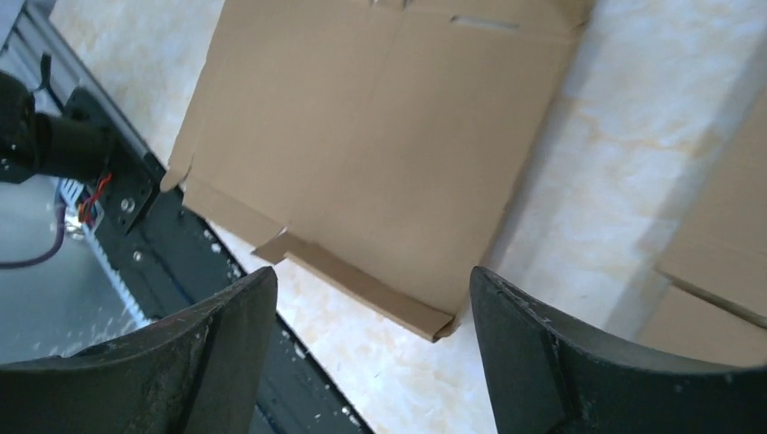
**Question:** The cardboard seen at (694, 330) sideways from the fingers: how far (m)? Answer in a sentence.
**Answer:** With respect to the gripper tips, the lateral displacement of the cardboard seen at (694, 330) is 0.150 metres to the right.

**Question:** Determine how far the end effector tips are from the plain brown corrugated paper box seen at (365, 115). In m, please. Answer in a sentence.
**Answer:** From the fingertips, the distance to the plain brown corrugated paper box seen at (365, 115) comes to 0.186 metres.

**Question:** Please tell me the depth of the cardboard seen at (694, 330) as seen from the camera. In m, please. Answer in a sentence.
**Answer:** The camera sees the cardboard seen at (694, 330) at a depth of 0.182 metres.

